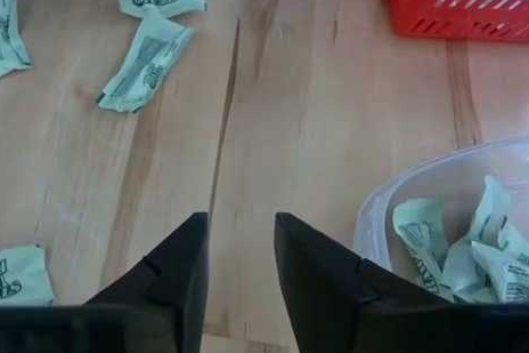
Relative to the end effector, the red basket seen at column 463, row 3 falls on the right.
The move that takes the tool tip to the small packet seen at column 2, row 279, in its own frame, is 10.3 centimetres to the left, 4.6 centimetres down and 3.9 centimetres forward.
Only counting the approach direction, the red basket is forward of the fingertip plane by 9.8 centimetres.
In image space, the end effector points at the red basket after moving up.
